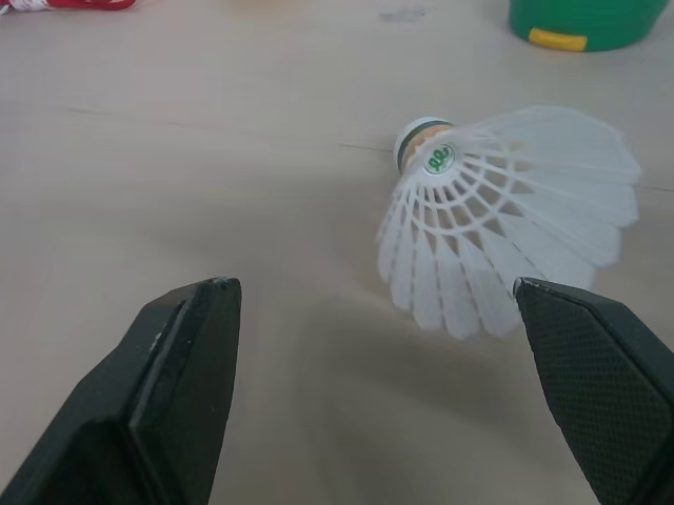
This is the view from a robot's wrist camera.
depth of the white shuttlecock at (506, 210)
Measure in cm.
14.0cm.

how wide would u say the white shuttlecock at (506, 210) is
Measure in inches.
3.3in.

